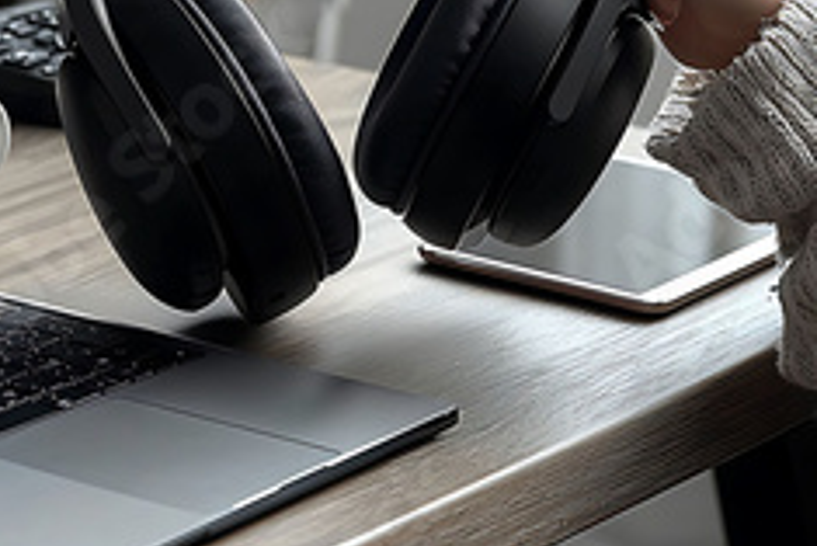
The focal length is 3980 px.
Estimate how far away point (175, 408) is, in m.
1.007
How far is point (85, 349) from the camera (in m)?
1.044
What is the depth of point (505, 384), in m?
1.032
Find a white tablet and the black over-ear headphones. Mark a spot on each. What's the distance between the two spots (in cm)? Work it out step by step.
White tablet: pixel (624, 245), depth ≈ 112.0 cm
Black over-ear headphones: pixel (460, 53), depth ≈ 101.6 cm
Gap in the image plane ≈ 7.5 cm
Depth gap = 112.0 − 101.6 = 10.4 cm
Distance = √(gap in the image plane² + depth gap²) = √(7.5² + 10.4²) = 12.8 cm
